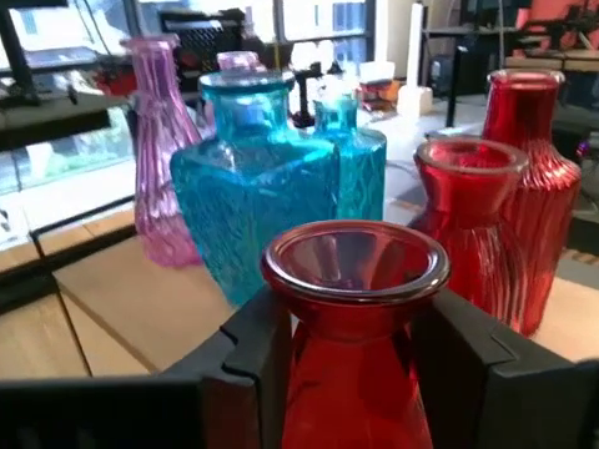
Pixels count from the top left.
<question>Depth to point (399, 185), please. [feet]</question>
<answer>9.4ft or so.</answer>
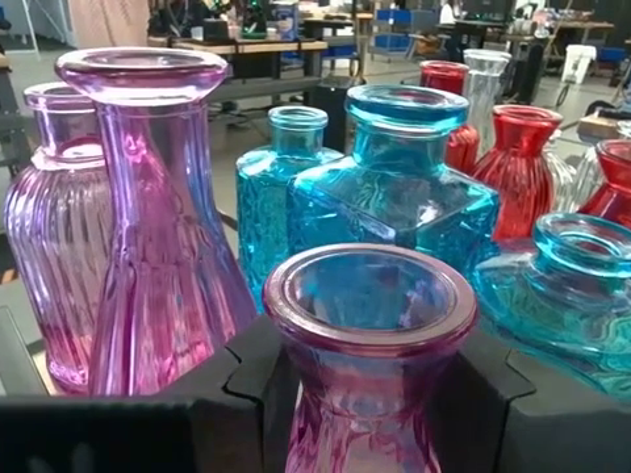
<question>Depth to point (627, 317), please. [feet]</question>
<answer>0.4ft or so.</answer>
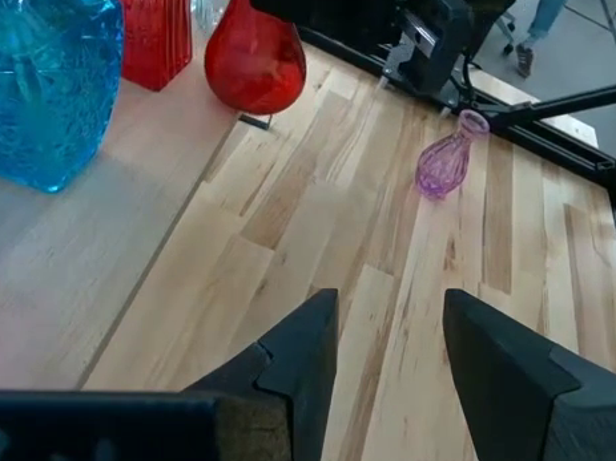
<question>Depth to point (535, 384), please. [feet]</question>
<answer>0.2ft or so.</answer>
